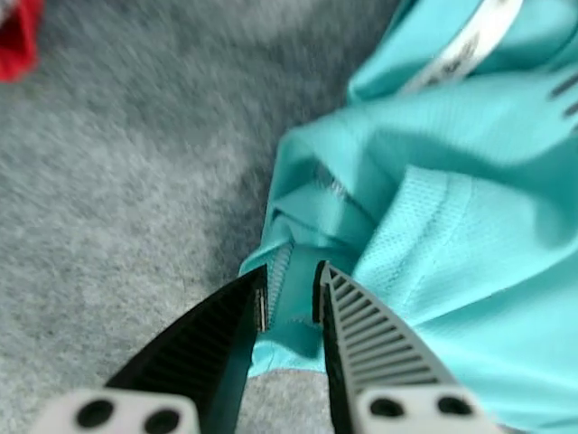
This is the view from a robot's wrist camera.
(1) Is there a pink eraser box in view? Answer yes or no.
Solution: no
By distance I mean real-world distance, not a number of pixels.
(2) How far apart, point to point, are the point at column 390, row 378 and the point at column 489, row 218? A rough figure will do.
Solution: 7 cm
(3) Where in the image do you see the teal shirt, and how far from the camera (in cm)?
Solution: column 433, row 207, 13 cm
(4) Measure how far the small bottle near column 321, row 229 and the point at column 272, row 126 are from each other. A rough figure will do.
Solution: not in this picture
